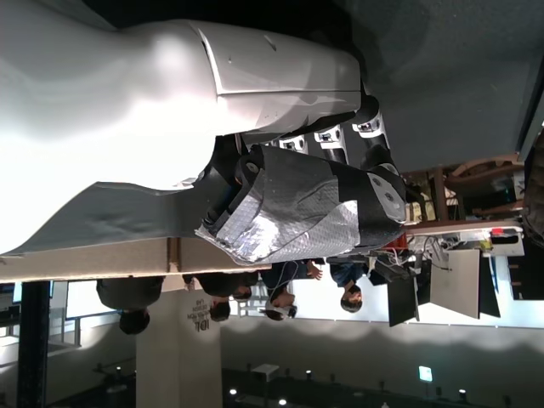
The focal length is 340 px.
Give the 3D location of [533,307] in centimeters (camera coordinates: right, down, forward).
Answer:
(295.5, 118.8, 378.2)

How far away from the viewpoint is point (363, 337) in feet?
13.136

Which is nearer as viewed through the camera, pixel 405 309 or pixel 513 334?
pixel 405 309

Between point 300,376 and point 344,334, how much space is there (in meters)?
0.745

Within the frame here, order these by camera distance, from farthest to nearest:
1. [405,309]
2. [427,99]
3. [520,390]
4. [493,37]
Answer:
[520,390] > [405,309] > [427,99] > [493,37]

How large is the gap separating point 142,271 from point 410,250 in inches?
68.57

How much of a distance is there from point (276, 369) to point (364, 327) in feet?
3.941

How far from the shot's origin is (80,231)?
270mm

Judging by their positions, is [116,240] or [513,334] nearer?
[116,240]

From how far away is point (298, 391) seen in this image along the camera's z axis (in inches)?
158.99

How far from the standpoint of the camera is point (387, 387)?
3.793 m

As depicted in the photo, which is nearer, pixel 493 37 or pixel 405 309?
pixel 493 37

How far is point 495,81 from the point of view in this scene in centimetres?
18.9

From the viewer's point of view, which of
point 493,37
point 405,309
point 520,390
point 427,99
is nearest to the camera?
point 493,37

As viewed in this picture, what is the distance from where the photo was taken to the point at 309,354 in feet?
13.514

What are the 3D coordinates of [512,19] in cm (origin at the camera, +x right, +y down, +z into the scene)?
(10.0, -7.6, 14.0)

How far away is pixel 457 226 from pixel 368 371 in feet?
9.648

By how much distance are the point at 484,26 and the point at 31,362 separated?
1046mm

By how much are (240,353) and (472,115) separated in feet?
15.002

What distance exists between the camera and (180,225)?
0.825ft

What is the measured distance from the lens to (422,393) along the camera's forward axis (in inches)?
145.14

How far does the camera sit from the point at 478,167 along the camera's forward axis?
1892 mm

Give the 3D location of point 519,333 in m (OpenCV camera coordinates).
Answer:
(2.665, 1.414, 3.597)
